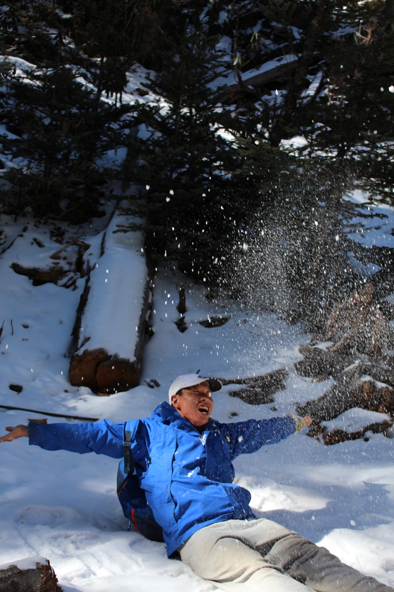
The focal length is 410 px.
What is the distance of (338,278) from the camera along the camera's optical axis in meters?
8.30

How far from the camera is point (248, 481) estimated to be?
154 inches

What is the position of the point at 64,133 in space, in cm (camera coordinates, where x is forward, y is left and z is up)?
(791, 253, 311)

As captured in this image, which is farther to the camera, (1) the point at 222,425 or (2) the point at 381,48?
(2) the point at 381,48

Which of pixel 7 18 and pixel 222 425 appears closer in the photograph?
pixel 222 425

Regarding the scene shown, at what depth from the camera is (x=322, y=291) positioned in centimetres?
797

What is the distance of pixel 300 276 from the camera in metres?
8.23

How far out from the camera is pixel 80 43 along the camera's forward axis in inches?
608

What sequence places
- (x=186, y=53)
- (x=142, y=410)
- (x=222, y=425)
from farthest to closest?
(x=186, y=53), (x=142, y=410), (x=222, y=425)

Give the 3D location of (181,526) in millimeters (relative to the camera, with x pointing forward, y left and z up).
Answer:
(2467, 93, -1373)

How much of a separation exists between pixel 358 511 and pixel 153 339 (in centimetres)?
437

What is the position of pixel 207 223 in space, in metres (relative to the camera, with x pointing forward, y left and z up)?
(8.29, -0.21, 1.46)

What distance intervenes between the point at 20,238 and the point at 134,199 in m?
2.47

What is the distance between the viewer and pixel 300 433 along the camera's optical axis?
5090 mm

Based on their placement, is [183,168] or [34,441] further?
[183,168]

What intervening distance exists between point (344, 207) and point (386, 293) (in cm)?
195

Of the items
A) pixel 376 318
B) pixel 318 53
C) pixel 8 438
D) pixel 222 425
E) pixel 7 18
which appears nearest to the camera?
pixel 8 438

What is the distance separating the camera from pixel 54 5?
16.4 m

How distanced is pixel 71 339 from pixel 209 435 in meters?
4.47

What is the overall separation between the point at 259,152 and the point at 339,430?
4403 mm

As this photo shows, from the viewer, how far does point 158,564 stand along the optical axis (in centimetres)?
246

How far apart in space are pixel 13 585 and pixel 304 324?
6317 millimetres

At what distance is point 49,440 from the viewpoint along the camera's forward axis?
2.64m
